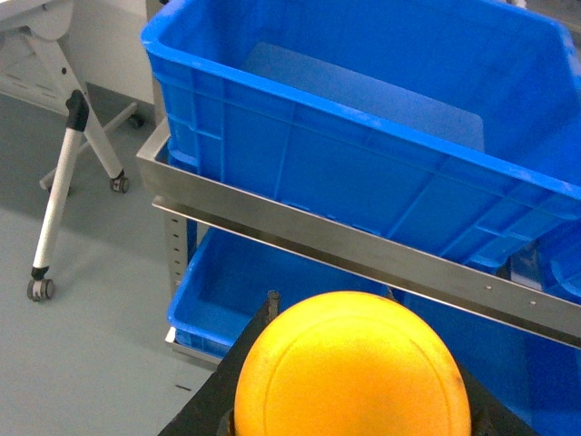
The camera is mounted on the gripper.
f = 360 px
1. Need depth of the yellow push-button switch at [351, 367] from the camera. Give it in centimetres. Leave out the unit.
6.5
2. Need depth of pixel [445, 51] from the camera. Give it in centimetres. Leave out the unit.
52.6
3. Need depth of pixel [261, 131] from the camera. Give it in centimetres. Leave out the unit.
33.2
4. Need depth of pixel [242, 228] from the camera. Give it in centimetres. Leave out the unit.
47.0
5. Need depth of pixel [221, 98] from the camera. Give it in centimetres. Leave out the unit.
31.1
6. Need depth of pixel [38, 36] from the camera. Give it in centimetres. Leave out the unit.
76.7
